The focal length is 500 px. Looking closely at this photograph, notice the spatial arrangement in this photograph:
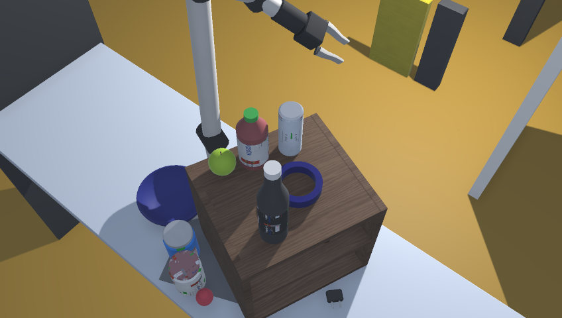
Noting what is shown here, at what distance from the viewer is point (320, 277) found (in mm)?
1263

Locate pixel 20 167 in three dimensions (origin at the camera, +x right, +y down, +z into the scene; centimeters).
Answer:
(-76.8, 2.4, 147.3)

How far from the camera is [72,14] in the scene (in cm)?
162.5

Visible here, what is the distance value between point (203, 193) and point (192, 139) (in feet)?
1.603

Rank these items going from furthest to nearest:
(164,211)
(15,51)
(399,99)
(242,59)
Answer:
1. (242,59)
2. (399,99)
3. (15,51)
4. (164,211)

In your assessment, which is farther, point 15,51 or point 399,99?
point 399,99

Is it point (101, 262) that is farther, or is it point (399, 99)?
point (399, 99)

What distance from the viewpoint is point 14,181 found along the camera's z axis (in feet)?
5.894

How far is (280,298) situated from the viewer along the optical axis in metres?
1.231

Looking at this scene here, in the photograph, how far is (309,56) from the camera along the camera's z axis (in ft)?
9.303

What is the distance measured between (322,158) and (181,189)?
1.584ft

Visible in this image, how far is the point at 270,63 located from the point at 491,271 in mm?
1550

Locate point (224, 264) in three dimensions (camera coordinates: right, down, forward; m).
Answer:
(-0.131, 0.243, 1.158)

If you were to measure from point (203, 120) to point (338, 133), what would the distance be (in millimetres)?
1368

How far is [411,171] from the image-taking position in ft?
7.830

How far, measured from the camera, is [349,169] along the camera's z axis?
111.4 centimetres

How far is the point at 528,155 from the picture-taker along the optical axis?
2446 mm

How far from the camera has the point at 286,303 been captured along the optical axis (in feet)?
4.019

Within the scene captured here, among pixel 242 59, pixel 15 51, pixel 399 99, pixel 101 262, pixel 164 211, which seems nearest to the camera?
pixel 164 211

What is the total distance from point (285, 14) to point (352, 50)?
1.695m

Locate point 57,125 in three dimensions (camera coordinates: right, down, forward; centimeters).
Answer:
(-69.9, -10.5, 156.4)

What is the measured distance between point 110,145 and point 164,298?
79.2 cm
